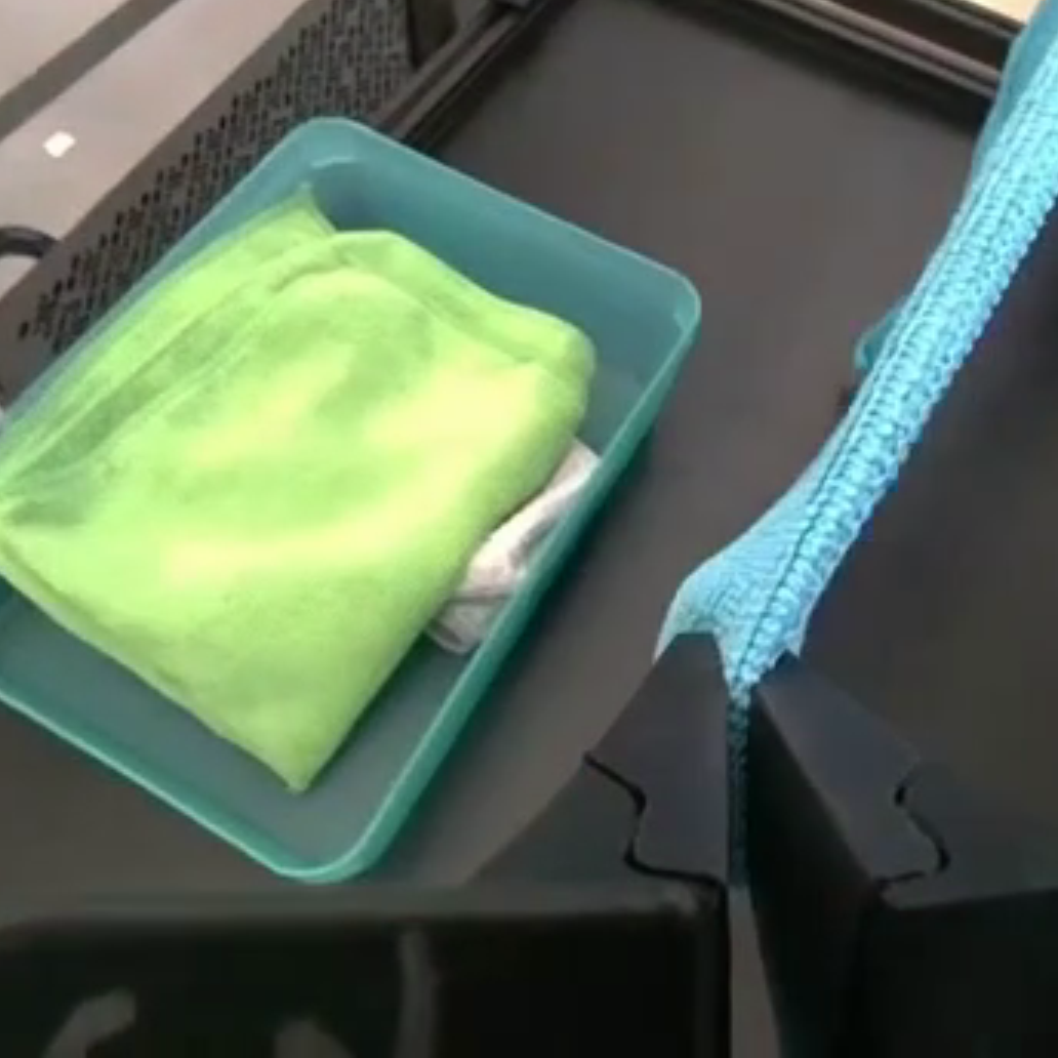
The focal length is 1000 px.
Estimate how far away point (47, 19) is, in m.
1.645
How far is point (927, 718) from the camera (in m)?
0.385
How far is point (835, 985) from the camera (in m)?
0.067
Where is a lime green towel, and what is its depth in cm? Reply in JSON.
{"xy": [235, 502], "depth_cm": 34.2}
